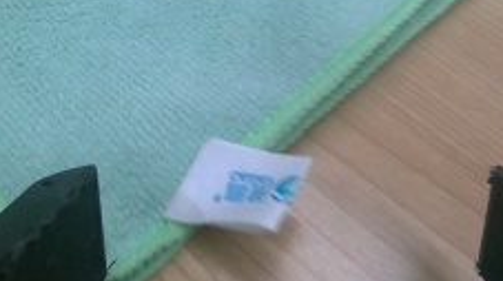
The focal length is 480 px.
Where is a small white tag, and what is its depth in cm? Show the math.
Position in the image: (242, 182)
Opposite edges: (230, 228), (246, 150)
Size in pixels = sqrt((246 - 230)^2 + (228 - 150)^2) = 80 px
Actual size: about 1.9 cm
Depth = focal length * actual size / size in pixels = 480 * 1.9 / 80 = 11.4 cm
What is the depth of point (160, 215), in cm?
12.1
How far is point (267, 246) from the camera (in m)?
0.120
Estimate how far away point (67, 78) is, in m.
0.146
